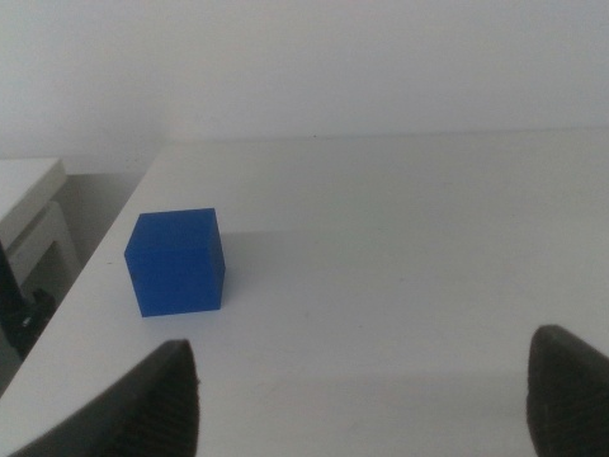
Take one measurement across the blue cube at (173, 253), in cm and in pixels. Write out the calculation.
Real size ≈ 7.0 cm
Edge pixels: (170, 211), (179, 313)
Apparent size = √((179 - 170)² + (313 - 211)²) = 102 px
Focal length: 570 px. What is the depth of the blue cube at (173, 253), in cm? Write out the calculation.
Depth = focal length · real size / apparent size = 570 · 7.0 / 102 = 39.1 cm
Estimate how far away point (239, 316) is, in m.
0.382
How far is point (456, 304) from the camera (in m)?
0.381
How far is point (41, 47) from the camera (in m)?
0.585
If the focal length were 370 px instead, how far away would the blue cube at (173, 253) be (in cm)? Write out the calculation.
Depth = focal length · real size / apparent size = 370 · 7.0 / 102 = 25.4 cm
